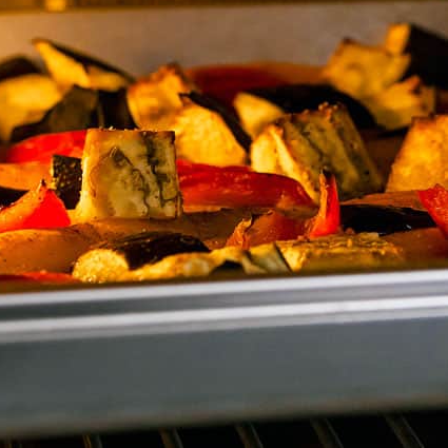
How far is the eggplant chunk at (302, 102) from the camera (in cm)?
83.8
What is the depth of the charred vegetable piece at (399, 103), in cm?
86.9
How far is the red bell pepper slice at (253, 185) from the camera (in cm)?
77.2
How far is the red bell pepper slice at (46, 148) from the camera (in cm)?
82.1
